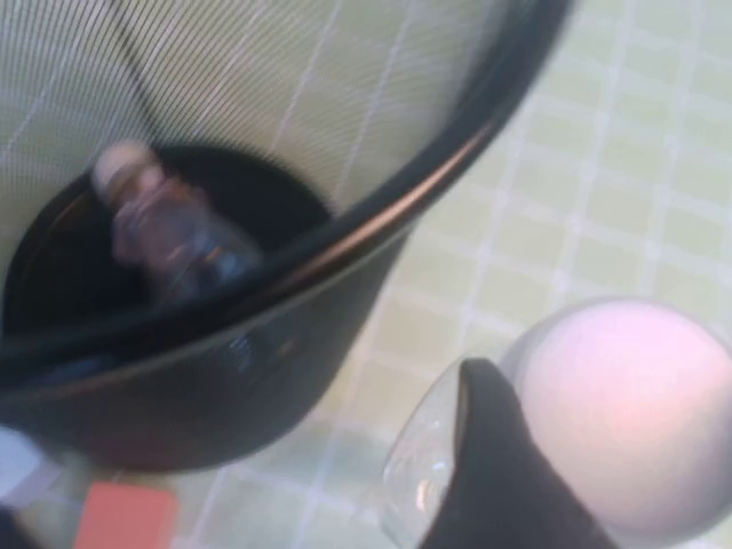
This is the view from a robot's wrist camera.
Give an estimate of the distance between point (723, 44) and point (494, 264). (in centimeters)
26.1
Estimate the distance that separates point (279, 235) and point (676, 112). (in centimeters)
29.0
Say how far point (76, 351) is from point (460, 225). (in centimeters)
34.1
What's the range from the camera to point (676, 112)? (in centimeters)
48.7
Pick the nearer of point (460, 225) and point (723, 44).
point (460, 225)
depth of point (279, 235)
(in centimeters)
42.7
